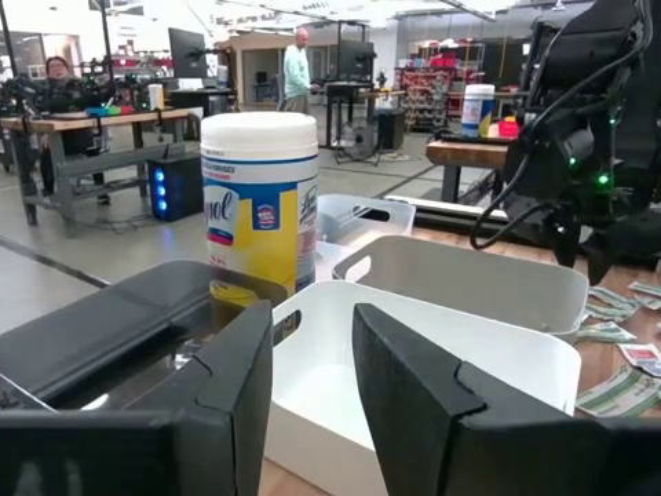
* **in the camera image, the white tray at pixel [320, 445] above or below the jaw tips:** Below.
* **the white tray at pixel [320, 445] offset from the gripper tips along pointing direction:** 4 inches.
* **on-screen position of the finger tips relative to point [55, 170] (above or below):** Below.
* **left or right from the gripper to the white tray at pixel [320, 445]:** Right.
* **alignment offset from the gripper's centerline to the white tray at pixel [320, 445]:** 1 inch right; 6 inches down.
